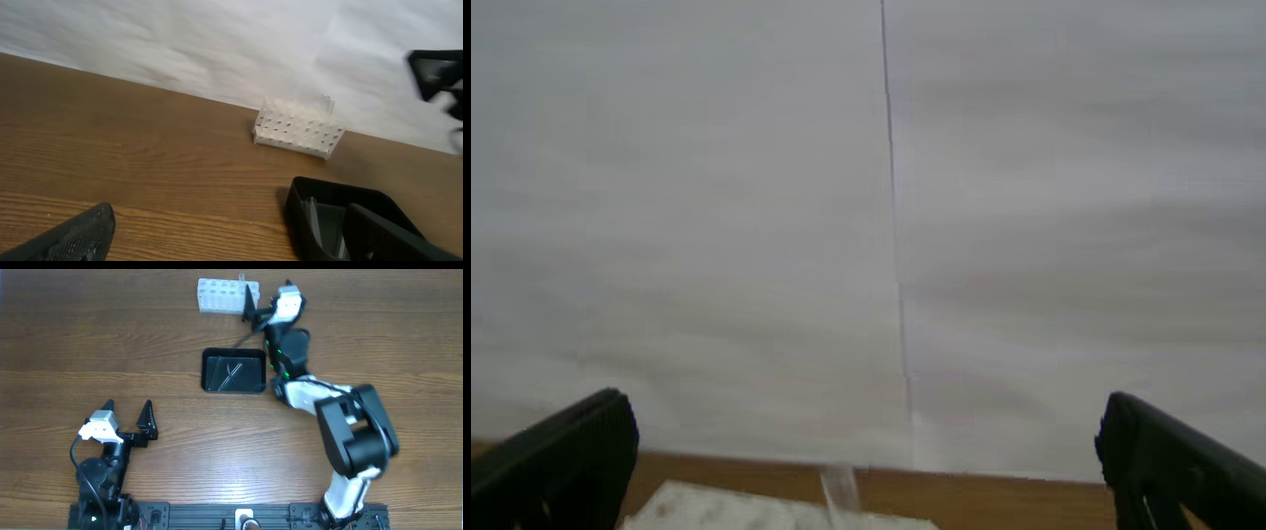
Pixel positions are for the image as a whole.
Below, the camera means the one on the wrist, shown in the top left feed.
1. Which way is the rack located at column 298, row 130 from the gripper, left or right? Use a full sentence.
To bring the tool in line with the rack located at column 298, row 130, nudge it right.
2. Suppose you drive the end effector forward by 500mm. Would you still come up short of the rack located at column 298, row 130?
No
